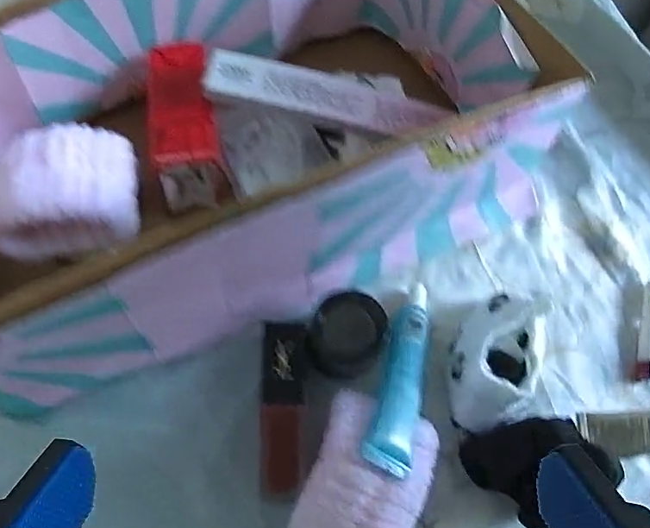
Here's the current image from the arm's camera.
- When you look at this picture and think about how far things are from the camera, which would you say is nearer, the spot at (51, 375) or the spot at (578, 286)?
= spot at (51, 375)
- Distance between the spot at (314, 291) and the spot at (40, 400) please
In metres, please. Leave out the unit.
= 0.142
- Locate the light blue tube with one point.
= (397, 393)
